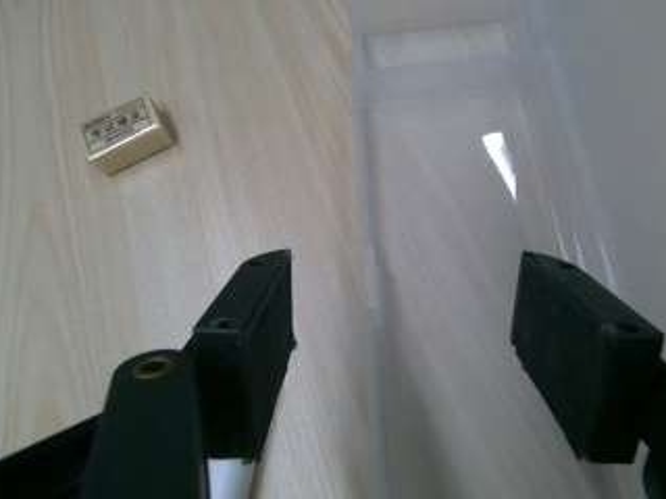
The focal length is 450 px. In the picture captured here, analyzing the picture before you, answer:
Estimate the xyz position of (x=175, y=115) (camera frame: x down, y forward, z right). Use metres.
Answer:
(-0.060, 0.207, -0.070)

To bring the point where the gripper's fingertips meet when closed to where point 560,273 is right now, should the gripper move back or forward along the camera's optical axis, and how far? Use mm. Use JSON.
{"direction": "back", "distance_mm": 28}

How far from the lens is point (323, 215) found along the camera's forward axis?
6.89 inches

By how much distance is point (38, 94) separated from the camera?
0.226 meters

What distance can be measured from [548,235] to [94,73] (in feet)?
0.721

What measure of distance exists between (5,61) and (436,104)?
0.718 ft

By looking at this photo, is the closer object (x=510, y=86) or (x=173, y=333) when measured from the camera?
(x=173, y=333)

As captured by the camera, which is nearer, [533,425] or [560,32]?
[533,425]

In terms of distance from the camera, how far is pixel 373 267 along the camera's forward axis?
163mm

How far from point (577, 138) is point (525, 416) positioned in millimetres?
101

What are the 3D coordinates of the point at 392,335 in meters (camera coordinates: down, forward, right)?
(0.029, 0.152, 0.020)

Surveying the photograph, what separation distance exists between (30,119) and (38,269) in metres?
0.081

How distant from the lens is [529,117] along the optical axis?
17.7cm

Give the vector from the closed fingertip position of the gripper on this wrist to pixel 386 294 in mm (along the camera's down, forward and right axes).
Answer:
(9, 47, 3)

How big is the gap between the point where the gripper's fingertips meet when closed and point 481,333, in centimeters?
5.4

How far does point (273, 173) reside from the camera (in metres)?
0.186

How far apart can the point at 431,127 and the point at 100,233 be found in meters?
0.141

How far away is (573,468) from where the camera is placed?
12.8cm

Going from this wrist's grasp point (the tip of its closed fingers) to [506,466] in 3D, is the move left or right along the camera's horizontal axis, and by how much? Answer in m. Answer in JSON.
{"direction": "right", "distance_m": 0.036}

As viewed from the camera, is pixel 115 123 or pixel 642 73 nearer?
pixel 642 73

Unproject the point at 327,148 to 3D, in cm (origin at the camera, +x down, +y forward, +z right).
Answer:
(-4.2, 18.7, -0.2)

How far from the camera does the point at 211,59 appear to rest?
218 mm

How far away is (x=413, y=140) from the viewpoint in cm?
18.2

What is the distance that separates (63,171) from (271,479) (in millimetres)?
157

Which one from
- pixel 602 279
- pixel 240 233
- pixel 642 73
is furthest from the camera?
pixel 240 233

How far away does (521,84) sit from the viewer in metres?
0.185

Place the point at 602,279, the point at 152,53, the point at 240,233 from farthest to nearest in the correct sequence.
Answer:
the point at 152,53, the point at 240,233, the point at 602,279
